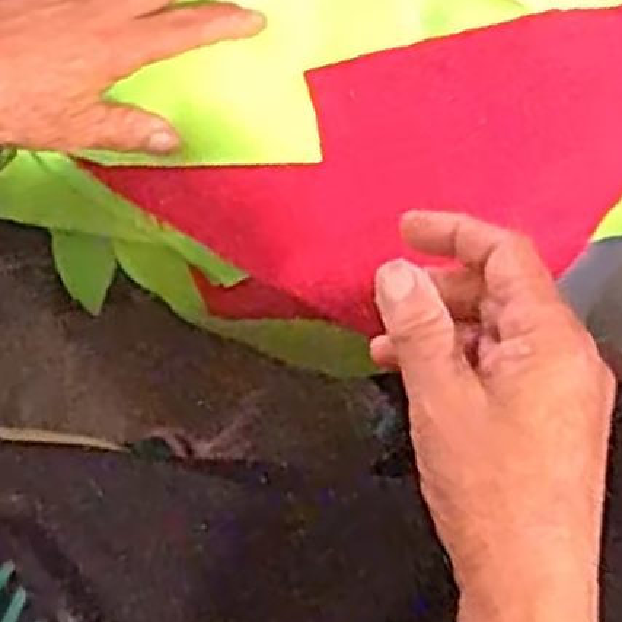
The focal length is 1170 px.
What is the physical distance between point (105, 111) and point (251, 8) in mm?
88

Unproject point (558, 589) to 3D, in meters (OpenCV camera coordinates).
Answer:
(0.069, 0.078, 0.348)

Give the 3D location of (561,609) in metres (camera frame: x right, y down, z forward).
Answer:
(0.070, 0.083, 0.347)

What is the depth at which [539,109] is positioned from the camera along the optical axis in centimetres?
53.8

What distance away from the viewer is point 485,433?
0.360 m

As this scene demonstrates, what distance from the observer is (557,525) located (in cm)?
35.4

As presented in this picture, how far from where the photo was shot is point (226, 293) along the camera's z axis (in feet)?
1.824

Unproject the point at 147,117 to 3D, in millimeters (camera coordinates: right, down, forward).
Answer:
(-74, -88, 520)

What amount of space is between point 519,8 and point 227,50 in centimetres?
13.5

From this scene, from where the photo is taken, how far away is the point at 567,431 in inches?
14.25

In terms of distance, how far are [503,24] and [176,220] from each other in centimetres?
17.5

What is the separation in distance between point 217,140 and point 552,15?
0.164 metres

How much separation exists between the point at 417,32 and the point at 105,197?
0.163m

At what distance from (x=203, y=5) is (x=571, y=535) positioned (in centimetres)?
28.8

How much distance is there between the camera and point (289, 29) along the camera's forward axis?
1.756ft

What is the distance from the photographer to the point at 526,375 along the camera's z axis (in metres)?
0.368

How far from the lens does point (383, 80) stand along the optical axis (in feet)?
1.757

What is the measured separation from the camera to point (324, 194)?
53.1 cm
